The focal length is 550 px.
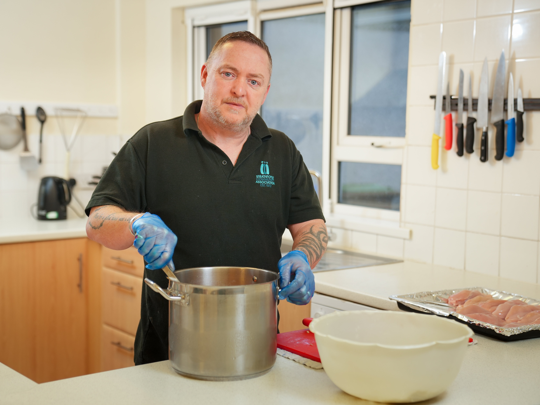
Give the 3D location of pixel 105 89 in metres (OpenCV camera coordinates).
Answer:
(-1.00, -0.69, 3.37)

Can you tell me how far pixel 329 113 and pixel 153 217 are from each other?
1.75 metres

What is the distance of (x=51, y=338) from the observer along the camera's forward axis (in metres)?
2.73

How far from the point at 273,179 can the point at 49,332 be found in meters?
1.78

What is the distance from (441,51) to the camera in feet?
7.07

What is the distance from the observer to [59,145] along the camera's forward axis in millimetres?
3192

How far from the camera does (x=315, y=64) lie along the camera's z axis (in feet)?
9.46

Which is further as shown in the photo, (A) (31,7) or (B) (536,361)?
(A) (31,7)

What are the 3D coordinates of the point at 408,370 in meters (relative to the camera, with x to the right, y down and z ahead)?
(0.23, 0.27, 0.91)

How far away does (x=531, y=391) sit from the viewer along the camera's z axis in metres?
1.03

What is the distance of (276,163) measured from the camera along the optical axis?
153cm

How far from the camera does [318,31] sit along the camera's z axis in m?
2.83

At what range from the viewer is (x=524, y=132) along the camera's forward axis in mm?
1957

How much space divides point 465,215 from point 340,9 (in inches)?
46.1

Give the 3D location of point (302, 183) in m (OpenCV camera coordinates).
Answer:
(0.09, -0.06, 1.59)

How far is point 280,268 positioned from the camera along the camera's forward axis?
1222 millimetres

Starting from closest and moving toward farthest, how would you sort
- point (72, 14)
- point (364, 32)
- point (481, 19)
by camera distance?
point (481, 19)
point (364, 32)
point (72, 14)

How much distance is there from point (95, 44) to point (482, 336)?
110 inches

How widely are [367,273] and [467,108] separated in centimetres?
72

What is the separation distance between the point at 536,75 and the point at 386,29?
0.79 metres

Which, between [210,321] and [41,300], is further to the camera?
[41,300]

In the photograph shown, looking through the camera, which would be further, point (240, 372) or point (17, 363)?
point (17, 363)

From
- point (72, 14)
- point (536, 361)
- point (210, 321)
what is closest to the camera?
point (210, 321)
